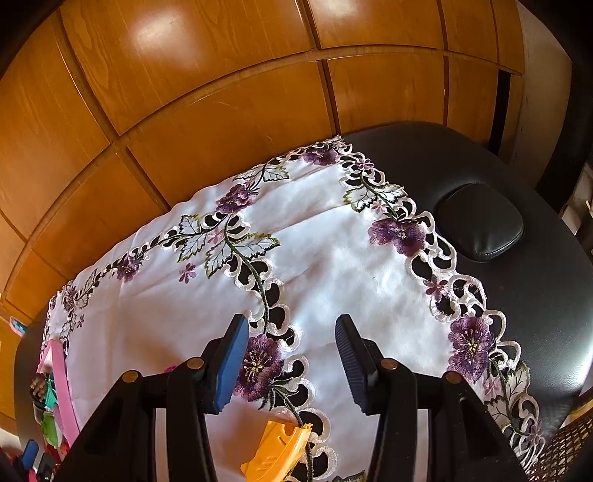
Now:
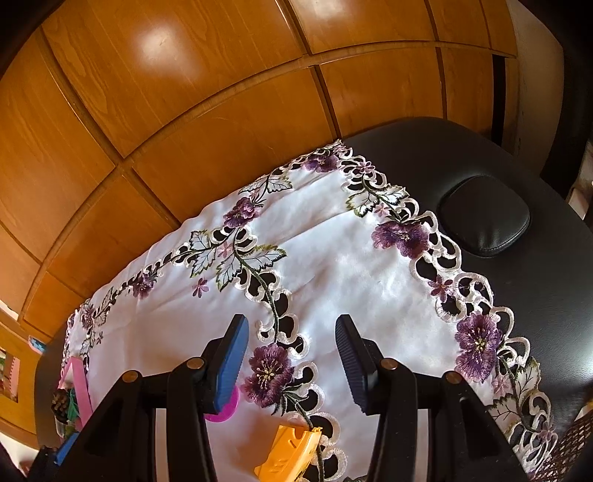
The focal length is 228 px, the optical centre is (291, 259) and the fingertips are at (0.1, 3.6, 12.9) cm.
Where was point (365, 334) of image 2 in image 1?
[362, 332]
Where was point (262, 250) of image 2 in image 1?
[255, 238]
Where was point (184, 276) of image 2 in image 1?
[171, 260]
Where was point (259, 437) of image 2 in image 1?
[246, 432]
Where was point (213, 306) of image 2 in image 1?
[200, 293]
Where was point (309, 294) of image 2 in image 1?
[302, 285]
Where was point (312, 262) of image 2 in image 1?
[306, 253]
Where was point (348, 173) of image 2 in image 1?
[346, 168]
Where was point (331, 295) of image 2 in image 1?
[325, 288]
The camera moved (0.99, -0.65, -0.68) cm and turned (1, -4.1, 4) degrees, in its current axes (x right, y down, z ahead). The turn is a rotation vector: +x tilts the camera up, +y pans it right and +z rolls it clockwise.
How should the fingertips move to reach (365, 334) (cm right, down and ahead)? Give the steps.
Same point in image 1: (362, 332)
Lens distortion: too large to triangulate
Depth ~ 17.9 cm
Right of the camera ~ 6.3 cm
Down from the camera ~ 6.4 cm
Offset = (right, down, depth) - fingertips = (6.3, 6.4, 17.9) - (0.1, 3.6, 12.9) = (6.2, 2.8, 5.0) cm
Would closing now pinch that exact spot? no
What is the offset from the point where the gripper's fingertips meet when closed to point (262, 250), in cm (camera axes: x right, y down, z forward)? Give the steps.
Same point in image 1: (255, 238)
Lens distortion: small
Without the rotation = (255, 238) rotated by (-1, 4.1, -4) degrees = (270, 244)
Disparity in x = 270 - 262 = 8 px, too small to triangulate
Depth ~ 27.4 cm
Right of the camera = (x - centre x) * depth / focal length = (262 - 291) * 27.4 / 228 = -3.5 cm
Down from the camera = (y - centre y) * depth / focal length = (250 - 259) * 27.4 / 228 = -1.1 cm
Offset = (right, down, depth) - fingertips = (-3.5, -1.1, 27.4) - (0.1, 3.6, 12.9) = (-3.6, -4.7, 14.5) cm
Would closing now pinch that exact spot? no
